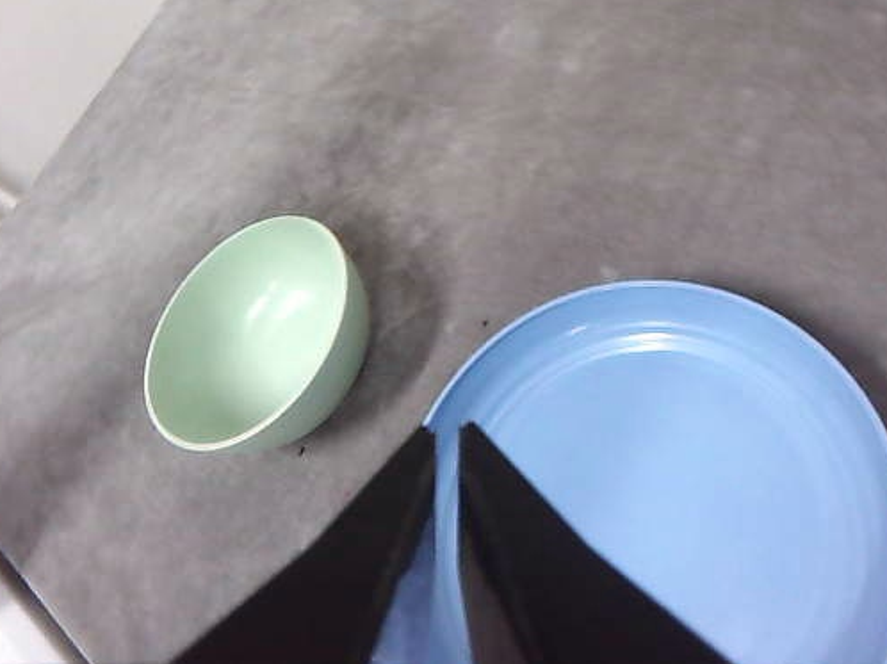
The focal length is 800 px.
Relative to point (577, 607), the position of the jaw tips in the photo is higher.
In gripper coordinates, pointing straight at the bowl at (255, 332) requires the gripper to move down.
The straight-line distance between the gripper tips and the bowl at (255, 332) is 38 cm.
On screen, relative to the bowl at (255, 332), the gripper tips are lower.
